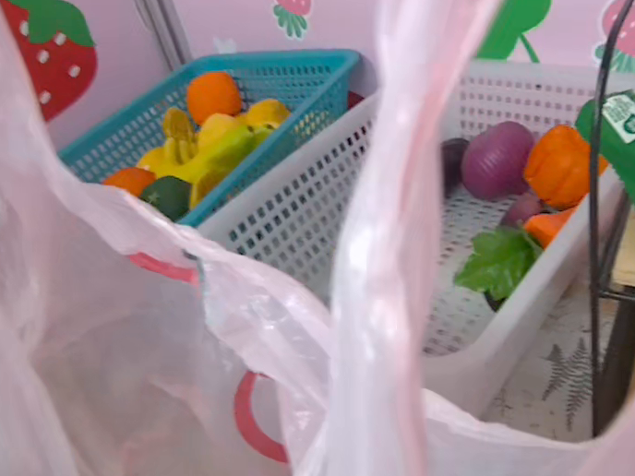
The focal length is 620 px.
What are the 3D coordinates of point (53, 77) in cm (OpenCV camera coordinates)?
(-33.1, -19.5, 83.1)

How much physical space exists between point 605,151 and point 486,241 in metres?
0.161

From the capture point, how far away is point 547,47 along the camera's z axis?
1.822ft

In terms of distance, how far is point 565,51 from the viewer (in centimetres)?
54.5

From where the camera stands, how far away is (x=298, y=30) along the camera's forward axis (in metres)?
0.763

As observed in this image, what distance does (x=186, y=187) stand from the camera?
0.588 meters

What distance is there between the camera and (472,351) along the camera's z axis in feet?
1.048

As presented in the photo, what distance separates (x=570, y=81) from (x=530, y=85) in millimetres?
41

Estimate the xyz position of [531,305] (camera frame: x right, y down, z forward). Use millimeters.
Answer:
(122, 35, 339)

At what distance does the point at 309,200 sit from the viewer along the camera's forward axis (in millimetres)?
551

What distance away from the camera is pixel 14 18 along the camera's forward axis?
2.579 feet

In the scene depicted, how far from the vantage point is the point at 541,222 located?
44.0 cm

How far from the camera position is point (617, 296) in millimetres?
246

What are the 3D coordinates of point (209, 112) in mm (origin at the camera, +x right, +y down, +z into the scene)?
(-127, -146, 776)
